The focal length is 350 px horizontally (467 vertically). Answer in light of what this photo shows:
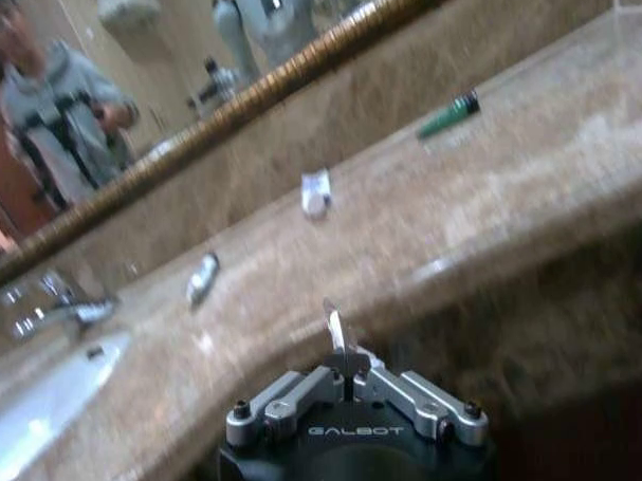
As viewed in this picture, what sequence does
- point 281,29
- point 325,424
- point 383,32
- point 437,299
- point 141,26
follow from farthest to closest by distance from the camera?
point 141,26
point 281,29
point 383,32
point 437,299
point 325,424

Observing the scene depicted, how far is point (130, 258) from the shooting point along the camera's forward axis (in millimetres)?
586

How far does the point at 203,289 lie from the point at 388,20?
0.363 m

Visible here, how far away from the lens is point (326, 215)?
17.23 inches

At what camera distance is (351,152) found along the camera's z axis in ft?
1.697

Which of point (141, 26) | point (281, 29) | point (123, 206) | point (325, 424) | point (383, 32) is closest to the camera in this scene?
point (325, 424)

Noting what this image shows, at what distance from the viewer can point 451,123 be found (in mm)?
458

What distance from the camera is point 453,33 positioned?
0.468 metres

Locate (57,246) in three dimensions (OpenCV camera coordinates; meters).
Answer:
(-0.451, 0.008, 0.595)

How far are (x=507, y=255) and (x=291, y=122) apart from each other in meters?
0.339

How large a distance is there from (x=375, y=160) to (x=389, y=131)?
52mm

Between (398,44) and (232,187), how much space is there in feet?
0.947

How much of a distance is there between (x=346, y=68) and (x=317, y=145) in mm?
90

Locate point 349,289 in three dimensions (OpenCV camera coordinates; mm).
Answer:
(25, 32, 306)

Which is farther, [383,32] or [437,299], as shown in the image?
[383,32]

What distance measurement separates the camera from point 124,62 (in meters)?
2.454

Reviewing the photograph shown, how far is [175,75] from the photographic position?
9.788 feet

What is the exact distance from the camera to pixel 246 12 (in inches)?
54.72

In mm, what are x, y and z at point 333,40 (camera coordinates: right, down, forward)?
(18, -208, 481)

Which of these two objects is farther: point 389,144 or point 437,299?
point 389,144

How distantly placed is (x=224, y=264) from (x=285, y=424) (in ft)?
1.203

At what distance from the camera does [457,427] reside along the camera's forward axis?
12.1cm
